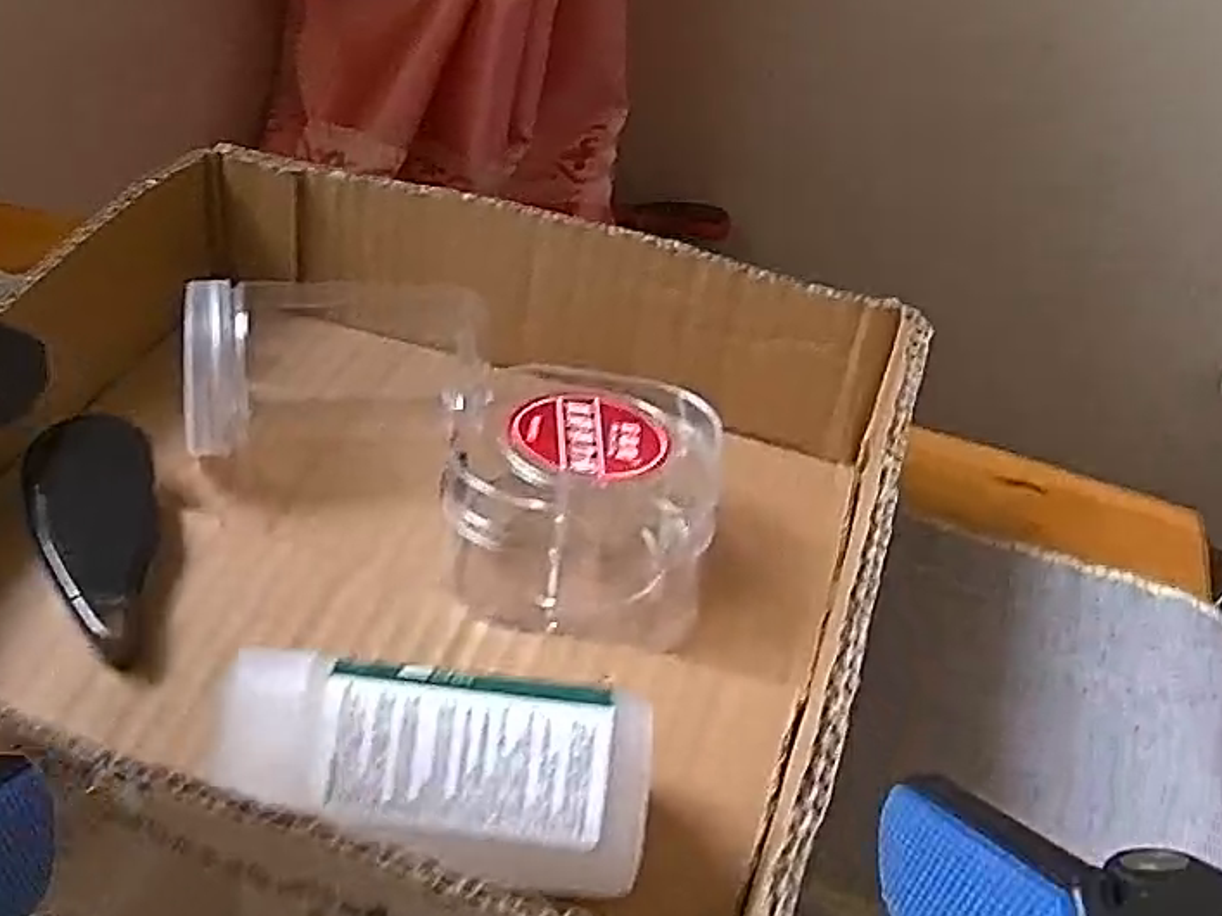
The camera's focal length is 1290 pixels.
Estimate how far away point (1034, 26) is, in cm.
96.0
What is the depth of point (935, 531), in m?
0.411
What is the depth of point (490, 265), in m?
0.421
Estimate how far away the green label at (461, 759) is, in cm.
24.1
